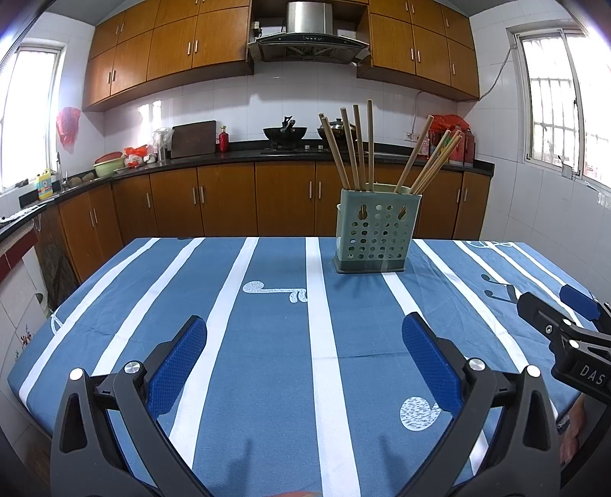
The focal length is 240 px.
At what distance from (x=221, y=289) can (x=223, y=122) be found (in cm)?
183.1

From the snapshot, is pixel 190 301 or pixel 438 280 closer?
pixel 190 301

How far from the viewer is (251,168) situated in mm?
1359

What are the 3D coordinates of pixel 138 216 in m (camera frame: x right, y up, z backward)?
(-1.204, 0.232, -1.388)

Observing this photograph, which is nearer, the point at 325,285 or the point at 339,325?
the point at 339,325

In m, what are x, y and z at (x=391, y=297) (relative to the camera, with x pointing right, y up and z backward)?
(0.130, -0.073, -0.332)

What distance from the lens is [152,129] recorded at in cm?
161.4

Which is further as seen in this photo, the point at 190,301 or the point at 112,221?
the point at 112,221

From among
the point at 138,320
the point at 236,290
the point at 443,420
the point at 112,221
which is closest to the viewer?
the point at 443,420

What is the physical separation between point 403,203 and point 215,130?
1.86 meters

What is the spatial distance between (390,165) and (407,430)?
1.54m

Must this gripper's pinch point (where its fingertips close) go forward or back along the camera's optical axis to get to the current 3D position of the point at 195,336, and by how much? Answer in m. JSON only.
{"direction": "back", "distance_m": 0.034}

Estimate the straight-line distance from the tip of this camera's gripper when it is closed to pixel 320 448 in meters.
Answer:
0.13

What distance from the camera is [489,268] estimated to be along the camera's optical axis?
40.7cm

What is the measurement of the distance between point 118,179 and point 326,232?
5.158 ft

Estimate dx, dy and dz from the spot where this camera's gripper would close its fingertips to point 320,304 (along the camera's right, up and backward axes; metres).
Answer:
(0.022, -0.042, -0.187)

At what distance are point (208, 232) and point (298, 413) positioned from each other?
1502 mm

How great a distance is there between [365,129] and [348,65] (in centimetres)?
62.6

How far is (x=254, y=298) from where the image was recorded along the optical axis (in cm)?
32.6

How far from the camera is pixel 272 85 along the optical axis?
5.246 ft

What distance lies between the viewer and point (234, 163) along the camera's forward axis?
4.367ft

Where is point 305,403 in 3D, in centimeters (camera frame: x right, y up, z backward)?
(0.1, -14.1, -18.2)

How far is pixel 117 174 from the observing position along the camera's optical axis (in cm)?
132.4

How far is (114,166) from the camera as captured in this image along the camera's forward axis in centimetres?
144.0

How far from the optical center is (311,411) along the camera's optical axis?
174 millimetres

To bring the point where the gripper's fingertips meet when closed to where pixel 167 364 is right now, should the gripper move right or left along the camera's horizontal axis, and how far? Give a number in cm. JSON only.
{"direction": "left", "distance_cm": 5.1}

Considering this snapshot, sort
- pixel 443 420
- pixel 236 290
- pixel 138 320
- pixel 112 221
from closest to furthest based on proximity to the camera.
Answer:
pixel 443 420 → pixel 138 320 → pixel 236 290 → pixel 112 221
